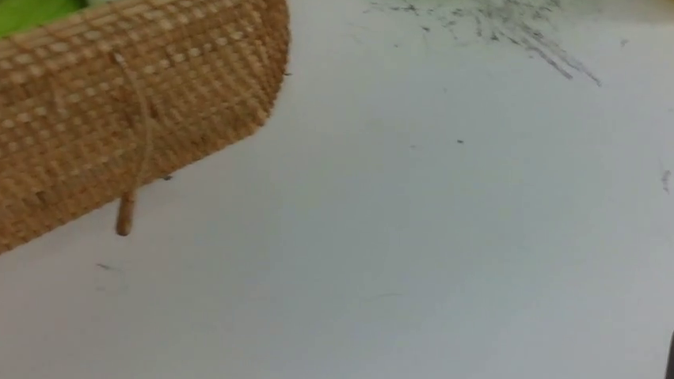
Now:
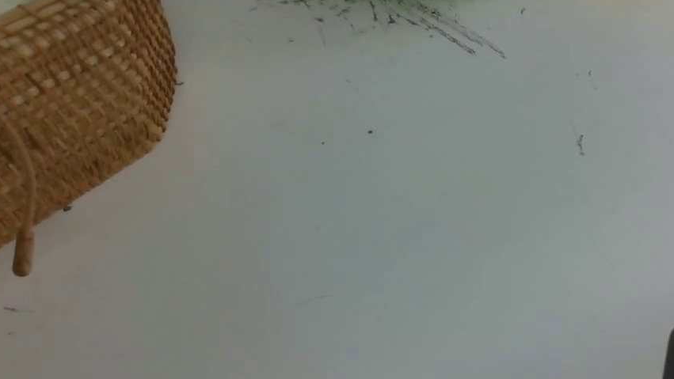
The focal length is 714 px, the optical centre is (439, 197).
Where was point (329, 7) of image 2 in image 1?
[437, 18]
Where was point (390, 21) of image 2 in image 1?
[493, 38]
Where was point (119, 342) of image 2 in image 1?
[205, 312]
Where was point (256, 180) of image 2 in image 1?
[348, 175]
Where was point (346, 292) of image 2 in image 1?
[422, 296]
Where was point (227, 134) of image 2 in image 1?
[327, 127]
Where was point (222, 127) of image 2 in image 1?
[322, 120]
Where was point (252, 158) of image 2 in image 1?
[347, 154]
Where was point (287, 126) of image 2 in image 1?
[384, 127]
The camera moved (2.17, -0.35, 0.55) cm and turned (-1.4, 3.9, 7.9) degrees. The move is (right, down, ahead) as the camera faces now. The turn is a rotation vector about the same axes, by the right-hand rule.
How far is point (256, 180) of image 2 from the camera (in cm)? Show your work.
In image 1: (348, 175)
Lens distortion: small
With the camera's turn undone = (348, 175) rotated by (1.4, -3.9, -7.9) degrees = (295, 173)
Shift in x = 295 - 256 = 39 px
Pixels from centre = 295 - 439 = -144 px
Depth = (focal length * move right - pixels from centre * move ahead) / shift = (714 * 2.17 - (-144) * 0.55) / 39 = (1549.38 - (-79.2)) / 39 = 1628.58 / 39 = 41.8 cm
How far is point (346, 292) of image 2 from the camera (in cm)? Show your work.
In image 1: (422, 296)
Lens distortion: small
With the camera's turn undone = (422, 296) rotated by (1.4, -3.9, -7.9) degrees = (386, 283)
Shift in x = 386 - 346 = 40 px
Pixels from centre = 386 - 439 = -53 px
Depth = (focal length * move right - pixels from centre * move ahead) / shift = (714 * 2.17 - (-53) * 0.55) / 40 = (1549.38 - (-29.15)) / 40 = 1578.53 / 40 = 39.5 cm
